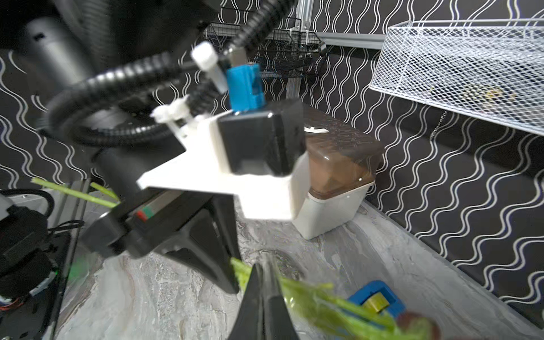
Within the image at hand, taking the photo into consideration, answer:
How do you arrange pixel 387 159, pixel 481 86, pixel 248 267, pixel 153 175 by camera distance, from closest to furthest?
1. pixel 153 175
2. pixel 248 267
3. pixel 481 86
4. pixel 387 159

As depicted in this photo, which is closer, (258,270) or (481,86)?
(258,270)

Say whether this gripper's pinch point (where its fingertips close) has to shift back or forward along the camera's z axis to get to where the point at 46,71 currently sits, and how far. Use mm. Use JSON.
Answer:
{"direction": "forward", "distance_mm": 25}

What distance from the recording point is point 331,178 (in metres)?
0.361

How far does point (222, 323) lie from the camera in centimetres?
31.3

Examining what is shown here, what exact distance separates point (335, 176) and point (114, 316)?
438 millimetres

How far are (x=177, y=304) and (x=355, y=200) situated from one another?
1.343 ft

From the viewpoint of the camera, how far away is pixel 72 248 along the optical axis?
1.296 feet

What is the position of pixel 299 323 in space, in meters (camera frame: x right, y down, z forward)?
(0.060, 0.247, 0.321)

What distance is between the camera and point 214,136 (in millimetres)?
85

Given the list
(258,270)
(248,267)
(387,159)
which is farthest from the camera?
(387,159)

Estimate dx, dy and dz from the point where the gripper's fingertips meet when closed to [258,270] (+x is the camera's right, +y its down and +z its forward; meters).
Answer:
(-0.003, -0.007, -0.009)

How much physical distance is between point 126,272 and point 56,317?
0.321ft

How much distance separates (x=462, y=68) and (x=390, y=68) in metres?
0.111

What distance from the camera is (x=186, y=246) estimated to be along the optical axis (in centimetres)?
12.8

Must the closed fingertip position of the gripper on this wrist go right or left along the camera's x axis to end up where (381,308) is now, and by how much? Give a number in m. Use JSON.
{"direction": "right", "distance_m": 0.182}

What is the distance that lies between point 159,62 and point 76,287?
46.2cm

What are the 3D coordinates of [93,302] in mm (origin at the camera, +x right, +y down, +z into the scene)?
(-289, 215, 322)

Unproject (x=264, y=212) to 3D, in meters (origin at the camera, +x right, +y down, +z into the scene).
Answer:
(0.000, 0.020, 0.088)

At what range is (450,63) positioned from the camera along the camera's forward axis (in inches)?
13.34

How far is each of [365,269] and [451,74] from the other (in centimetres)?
38.0

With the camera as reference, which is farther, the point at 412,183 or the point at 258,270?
the point at 412,183

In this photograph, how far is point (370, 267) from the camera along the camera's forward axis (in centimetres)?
41.3

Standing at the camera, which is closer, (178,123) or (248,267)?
(178,123)

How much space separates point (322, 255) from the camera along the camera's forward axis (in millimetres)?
427

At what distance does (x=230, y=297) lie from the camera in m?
0.345

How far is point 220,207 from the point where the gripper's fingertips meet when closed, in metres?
0.063
